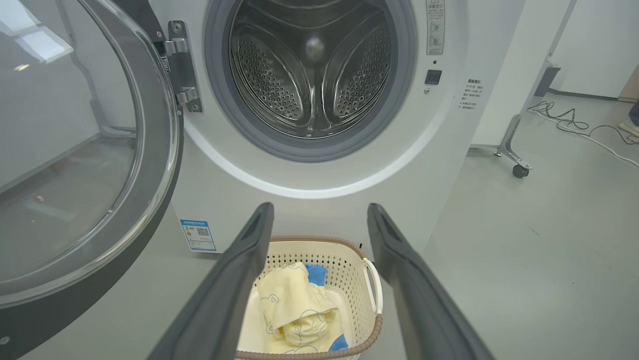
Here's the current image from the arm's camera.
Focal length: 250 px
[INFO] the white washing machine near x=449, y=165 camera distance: 0.444 metres
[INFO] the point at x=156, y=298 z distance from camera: 0.532 metres
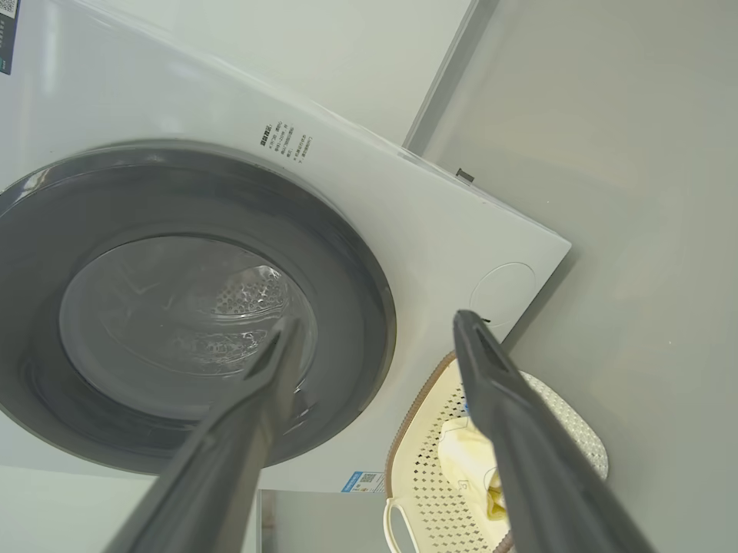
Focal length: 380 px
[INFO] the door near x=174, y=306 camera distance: 0.488 metres
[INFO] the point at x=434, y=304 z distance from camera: 0.519 metres
